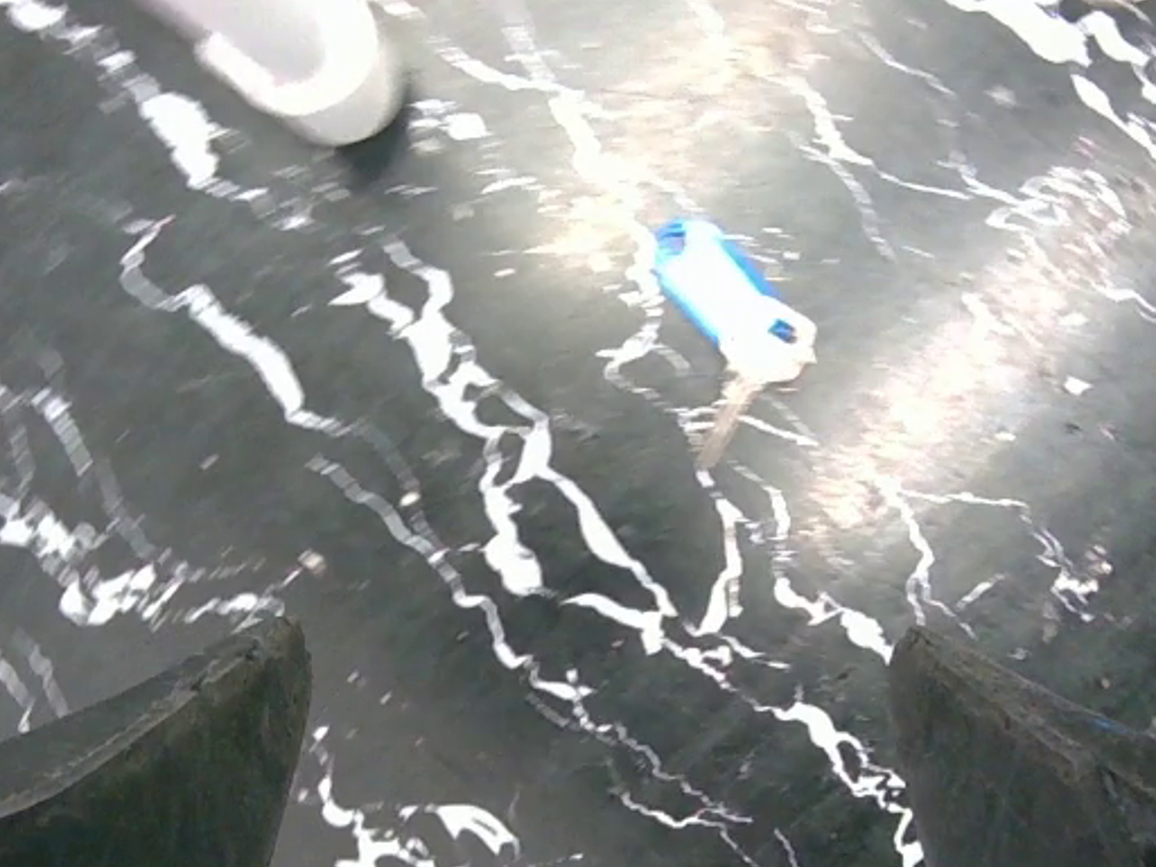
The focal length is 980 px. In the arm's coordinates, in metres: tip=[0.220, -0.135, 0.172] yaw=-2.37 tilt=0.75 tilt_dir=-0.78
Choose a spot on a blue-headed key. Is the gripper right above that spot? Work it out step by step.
Blue-headed key: pixel (710, 278)
Where the gripper would land: (609, 518)
Error right in the picture ≈ 0.029 m
Error up in the picture ≈ 0.072 m
Picture right, in the arm's axes = (cos(yaw), sin(yaw)) = (cos(-2.37), sin(-2.37)) = (-0.717, -0.697)
Picture up, in the arm's axes = (-sin(yaw), cos(yaw)) = (0.697, -0.717)
Move = error right × picture right + error up × picture up = 0.029 × (-0.717, -0.697) + 0.072 × (0.697, -0.717) = (0.029, -0.072) m
Target = tip + move = (0.220, -0.135) + (0.029, -0.072) = (0.249, -0.207) m
Distance to move = √(0.029² + (-0.072)²) = 0.078 m
Lined up (within 0.02 m)? 0.078 ≥ 0.02, so no
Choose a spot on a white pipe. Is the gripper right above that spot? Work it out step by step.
White pipe: pixel (285, 30)
Where the gripper would land: (609, 518)
Error right in the picture ≈ -0.070 m
Error up in the picture ≈ 0.116 m
Picture right, in the arm's axes = (cos(yaw), sin(yaw)) = (cos(-2.37), sin(-2.37)) = (-0.717, -0.697)
Picture up, in the arm's axes = (-sin(yaw), cos(yaw)) = (0.697, -0.717)
Move = error right × picture right + error up × picture up = -0.070 × (-0.717, -0.697) + 0.116 × (0.697, -0.717) = (0.131, -0.034) m
Target = tip + move = (0.220, -0.135) + (0.131, -0.034) = (0.351, -0.169) m
Distance to move = √(0.131² + (-0.034)²) = 0.135 m
Lined up (within 0.02 m)? 0.135 ≥ 0.02, so no
